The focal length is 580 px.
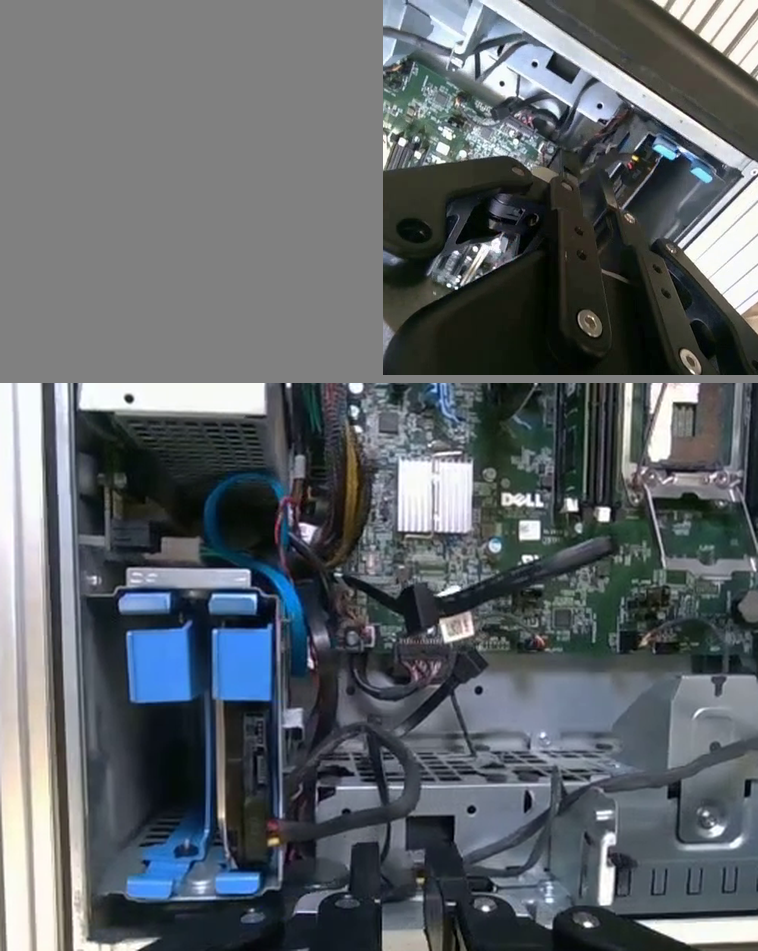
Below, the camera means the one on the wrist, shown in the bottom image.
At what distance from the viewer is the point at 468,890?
0.13 metres

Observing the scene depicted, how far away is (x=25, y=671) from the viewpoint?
34.8 centimetres

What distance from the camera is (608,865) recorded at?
0.735ft

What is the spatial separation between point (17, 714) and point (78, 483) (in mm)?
214

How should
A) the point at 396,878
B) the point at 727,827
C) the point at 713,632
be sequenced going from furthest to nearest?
the point at 713,632 > the point at 727,827 > the point at 396,878

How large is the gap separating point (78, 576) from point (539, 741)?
0.29 m

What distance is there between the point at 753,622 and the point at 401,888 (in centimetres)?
28.1

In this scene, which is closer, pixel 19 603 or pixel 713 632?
pixel 19 603

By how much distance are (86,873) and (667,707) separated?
0.27 m

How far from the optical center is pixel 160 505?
9.92 inches

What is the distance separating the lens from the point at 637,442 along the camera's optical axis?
36.0 cm

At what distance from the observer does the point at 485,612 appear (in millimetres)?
355

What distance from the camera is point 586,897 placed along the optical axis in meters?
0.24

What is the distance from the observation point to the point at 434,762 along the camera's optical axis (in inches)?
13.03

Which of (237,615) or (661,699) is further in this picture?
(661,699)

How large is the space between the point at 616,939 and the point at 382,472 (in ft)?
0.97

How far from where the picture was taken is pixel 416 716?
0.34 metres

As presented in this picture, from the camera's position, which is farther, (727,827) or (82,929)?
(727,827)

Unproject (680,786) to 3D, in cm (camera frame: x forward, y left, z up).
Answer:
(29.1, -15.0, -5.9)

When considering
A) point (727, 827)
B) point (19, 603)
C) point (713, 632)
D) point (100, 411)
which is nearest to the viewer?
point (100, 411)

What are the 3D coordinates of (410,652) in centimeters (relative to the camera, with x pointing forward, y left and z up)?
(34.7, -1.8, 0.8)

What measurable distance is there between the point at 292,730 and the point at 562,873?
0.465 feet

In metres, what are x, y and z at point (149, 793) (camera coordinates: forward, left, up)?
(0.282, 0.114, -0.063)
